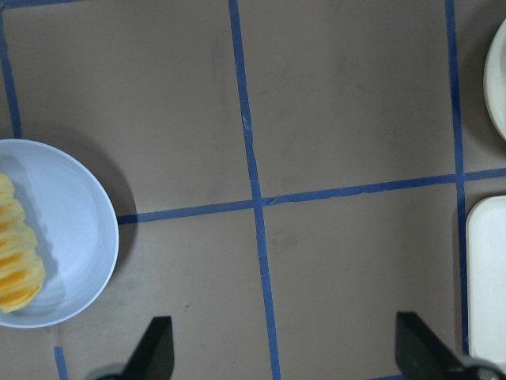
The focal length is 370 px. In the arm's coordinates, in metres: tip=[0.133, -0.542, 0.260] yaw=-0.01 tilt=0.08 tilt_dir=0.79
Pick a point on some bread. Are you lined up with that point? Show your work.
Bread: pixel (21, 267)
Where the gripper would land: (252, 228)
Gap right in the picture ≈ -0.239 m
Gap up in the picture ≈ -0.027 m
Picture right, in the arm's axes = (cos(yaw), sin(yaw)) = (cos(-0.01), sin(-0.01)) = (1.000, -0.010)
Picture up, in the arm's axes = (-sin(yaw), cos(yaw)) = (0.010, 1.000)
Move = gap right × picture right + gap up × picture up = -0.239 × (1.000, -0.010) + (-0.027) × (0.010, 1.000) = (-0.239, -0.025) m
New position = tip + move = (0.133, -0.542) + (-0.239, -0.025) = (-0.106, -0.567) m
Distance to move = √((-0.239)² + (-0.025)²) = 0.240 m
Lined up (within 0.02 m)? 0.240 ≥ 0.02, so no
